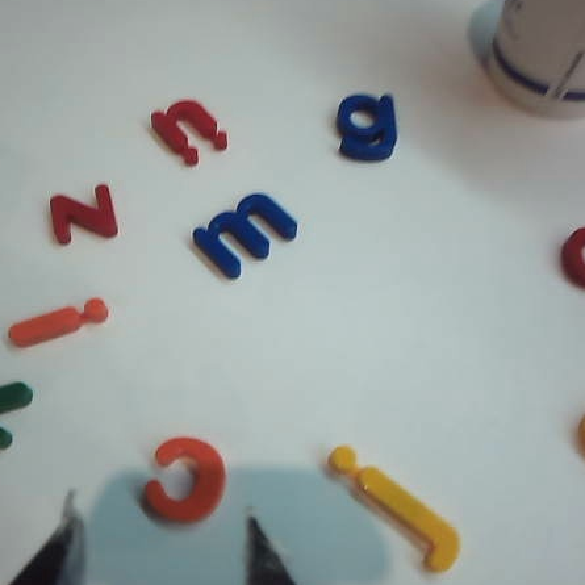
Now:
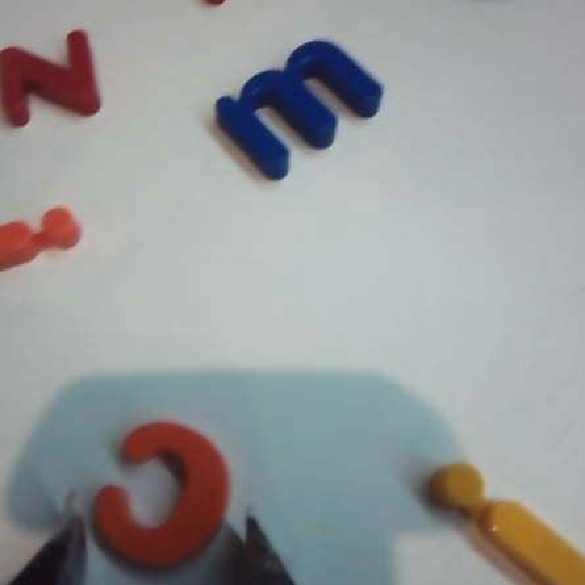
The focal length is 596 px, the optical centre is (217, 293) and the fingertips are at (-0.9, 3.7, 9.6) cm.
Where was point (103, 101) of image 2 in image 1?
[119, 229]
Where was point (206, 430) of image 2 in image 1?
[208, 441]
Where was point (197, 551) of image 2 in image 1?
[207, 513]
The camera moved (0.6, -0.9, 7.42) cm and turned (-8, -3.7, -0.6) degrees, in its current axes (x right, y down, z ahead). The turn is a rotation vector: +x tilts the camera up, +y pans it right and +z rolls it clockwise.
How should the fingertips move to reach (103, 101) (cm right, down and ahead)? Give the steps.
Match in image 1: (119, 229)
Lens distortion: small
With the camera's turn undone = (119, 229) rotated by (8, 3.7, 0.6) degrees = (157, 143)
Parallax in x = 157 − 103 = 54 px
Pixels from centre = 157 − 217 = -60 px
Depth = (focal length × move right − pixels from centre × move ahead) ÷ parallax = (596 × 0.6 − (-60) × 7.42) ÷ 54 = (357.6 − (-445.2)) ÷ 54 = 802.8 ÷ 54 = 14.9 cm
Right of the camera = (x − centre x) × depth ÷ focal length = (103 − 217) × 14.9 ÷ 596 = -2.9 cm
Down from the camera = (y − centre y) × depth ÷ focal length = (101 − 293) × 14.9 ÷ 596 = -4.8 cm
From the fingertips = (right, down, depth) − fingertips = (-2.9, -4.8, 14.9) − (-0.9, 3.7, 9.6) = (-2.0, -8.5, 5.3) cm
Is that point where the fingertips would close? no
